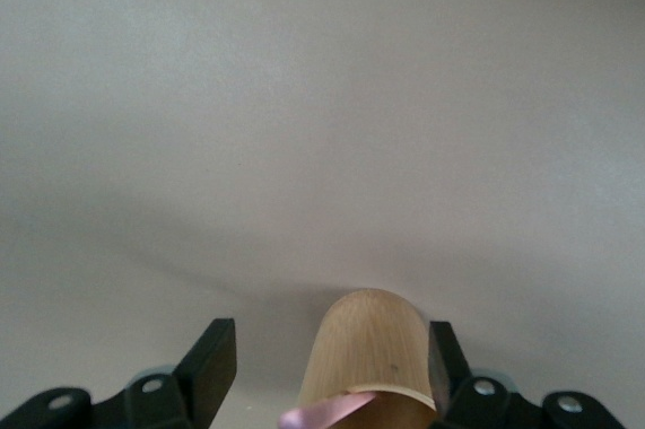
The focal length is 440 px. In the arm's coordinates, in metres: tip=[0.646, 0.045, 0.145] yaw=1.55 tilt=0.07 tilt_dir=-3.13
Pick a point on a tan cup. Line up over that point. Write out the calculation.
Tan cup: at (373, 336)
Spot straight below the gripper: (335, 339)
Error right in the picture: about 0.016 m
Error up in the picture: about -0.029 m
Picture right, in the arm's axes = (cos(yaw), sin(yaw)) = (cos(1.55), sin(1.55)) = (0.021, 1.000)
Picture up, in the arm's axes = (-sin(yaw), cos(yaw)) = (-1.000, 0.021)
Move = error right * picture right + error up * picture up = 0.016 * (0.021, 1.000) + (-0.029) * (-1.000, 0.021) = (0.029, 0.015) m
Target = tip + move = (0.646, 0.045) + (0.029, 0.015) = (0.675, 0.060) m
Length of the move = sqrt(0.029^2 + 0.015^2) = 0.033 m
Lined up already (within 0.02 m)? 0.033 >= 0.02, so no
